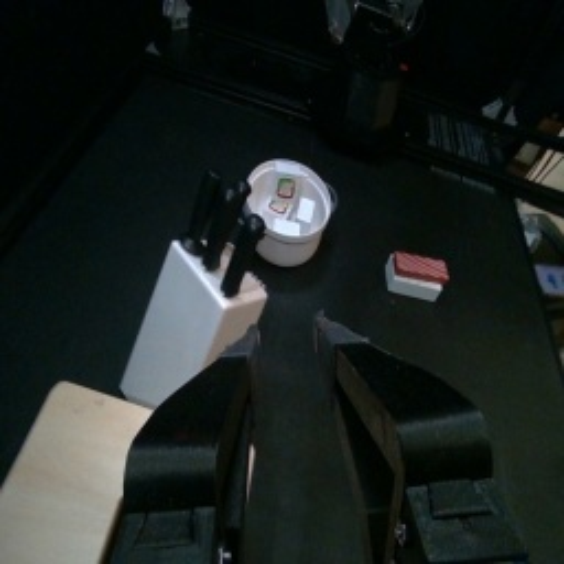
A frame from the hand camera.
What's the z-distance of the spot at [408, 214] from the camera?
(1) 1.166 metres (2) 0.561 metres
(2) 0.561 metres

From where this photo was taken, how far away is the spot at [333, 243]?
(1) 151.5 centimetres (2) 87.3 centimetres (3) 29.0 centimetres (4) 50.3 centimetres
(4) 50.3 centimetres

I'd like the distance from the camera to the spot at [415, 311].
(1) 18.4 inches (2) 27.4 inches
(1) 18.4 inches

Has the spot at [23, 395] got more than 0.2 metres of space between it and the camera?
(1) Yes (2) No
(1) Yes

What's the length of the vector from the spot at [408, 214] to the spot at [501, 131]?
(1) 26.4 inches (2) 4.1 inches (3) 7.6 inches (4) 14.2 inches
(4) 14.2 inches

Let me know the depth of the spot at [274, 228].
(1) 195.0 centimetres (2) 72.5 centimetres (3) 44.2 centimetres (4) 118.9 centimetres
(3) 44.2 centimetres

